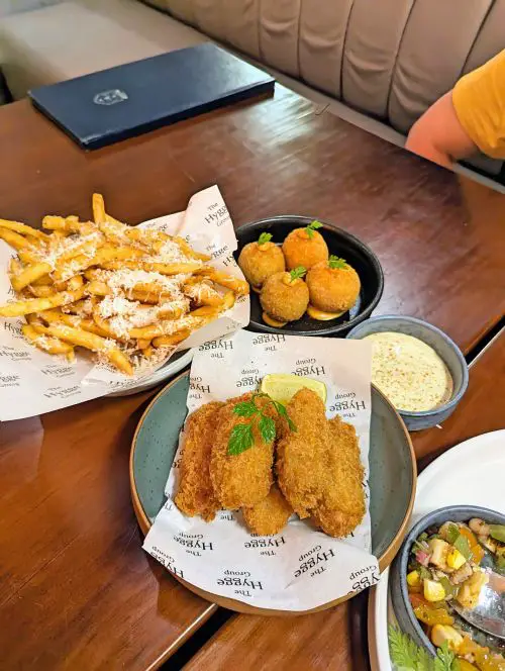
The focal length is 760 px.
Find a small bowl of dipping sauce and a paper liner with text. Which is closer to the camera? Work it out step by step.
Small bowl of dipping sauce: at (415, 368), depth ≈ 63.7 cm
Paper liner with text: at (299, 543), depth ≈ 52.7 cm
Comparison: 52.7 < 63.7
Closer: paper liner with text
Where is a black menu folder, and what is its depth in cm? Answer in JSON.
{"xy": [148, 93], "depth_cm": 94.4}
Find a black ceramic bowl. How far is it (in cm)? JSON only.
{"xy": [335, 248], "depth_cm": 72.4}
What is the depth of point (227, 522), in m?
0.539
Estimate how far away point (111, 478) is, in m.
0.575
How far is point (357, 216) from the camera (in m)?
0.819
